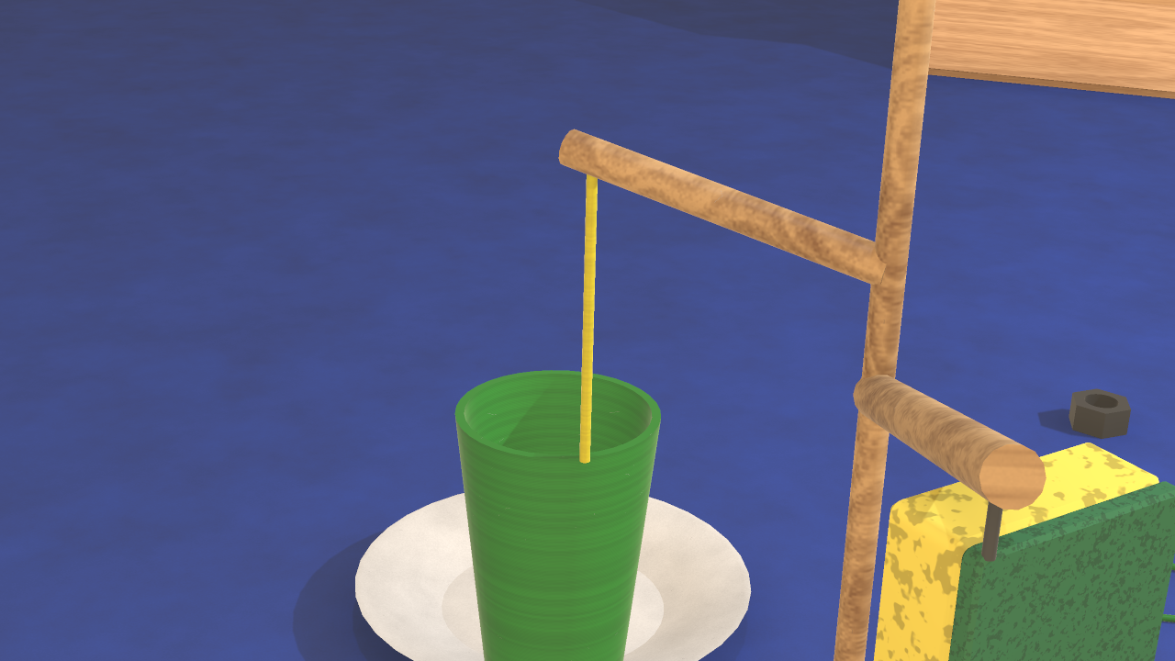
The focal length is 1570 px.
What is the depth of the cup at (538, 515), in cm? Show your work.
Actual size ≈ 5.9 cm
Opposite edges: (467, 515), (645, 515)
Apparent size = 645 - 467 = 178 px
Distance = focal length × actual size / apparent size = 1570 × 5.9 / 178 = 52.0 cm
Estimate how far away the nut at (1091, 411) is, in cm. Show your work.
Actual size ≈ 3.4 cm
Opposite edges: (1070, 408), (1128, 418)
Apparent size = √((1128 - 1070)² + (418 - 408)²) = 59 px
Distance = focal length × actual size / apparent size = 1570 × 3.4 / 59 = 90.5 cm
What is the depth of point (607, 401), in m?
0.548
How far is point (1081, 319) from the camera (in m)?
1.132
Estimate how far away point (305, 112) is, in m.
1.611
